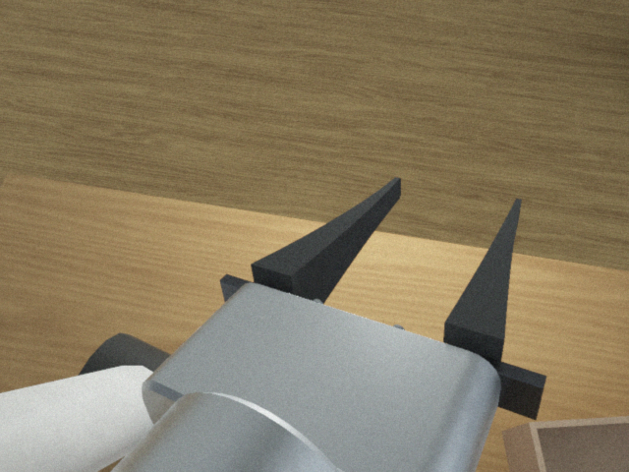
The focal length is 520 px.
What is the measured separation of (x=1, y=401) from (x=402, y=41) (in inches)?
66.81

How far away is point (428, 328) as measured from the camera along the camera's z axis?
1.864 feet

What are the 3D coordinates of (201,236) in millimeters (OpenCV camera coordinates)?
(-133, 1, 618)

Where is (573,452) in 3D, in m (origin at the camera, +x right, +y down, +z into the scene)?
(0.253, 0.212, 0.510)

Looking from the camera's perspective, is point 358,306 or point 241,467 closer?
point 241,467

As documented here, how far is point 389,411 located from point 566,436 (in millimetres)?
450

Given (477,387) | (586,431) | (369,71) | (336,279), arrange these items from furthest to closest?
(369,71) → (586,431) → (336,279) → (477,387)

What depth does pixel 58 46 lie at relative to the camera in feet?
5.606

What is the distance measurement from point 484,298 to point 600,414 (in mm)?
431

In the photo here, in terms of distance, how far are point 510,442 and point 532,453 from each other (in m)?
0.049

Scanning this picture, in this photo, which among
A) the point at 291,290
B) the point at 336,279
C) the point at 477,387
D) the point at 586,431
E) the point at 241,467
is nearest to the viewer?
the point at 241,467

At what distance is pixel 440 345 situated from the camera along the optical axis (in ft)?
0.579

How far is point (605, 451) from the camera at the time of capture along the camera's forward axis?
51.0 centimetres

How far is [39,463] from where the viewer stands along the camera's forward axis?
0.745ft

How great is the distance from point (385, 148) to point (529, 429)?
3.779 ft

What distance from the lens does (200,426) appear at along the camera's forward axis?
13.5 centimetres

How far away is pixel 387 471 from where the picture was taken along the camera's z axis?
0.461ft

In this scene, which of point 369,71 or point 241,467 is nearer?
point 241,467

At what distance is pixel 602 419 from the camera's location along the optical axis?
1.494 feet

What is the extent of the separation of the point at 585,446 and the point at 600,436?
0.067ft

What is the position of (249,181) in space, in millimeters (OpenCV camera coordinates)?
(-185, -155, 1479)

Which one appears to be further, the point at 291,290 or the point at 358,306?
the point at 358,306

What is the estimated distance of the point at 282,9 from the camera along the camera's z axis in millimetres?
1781
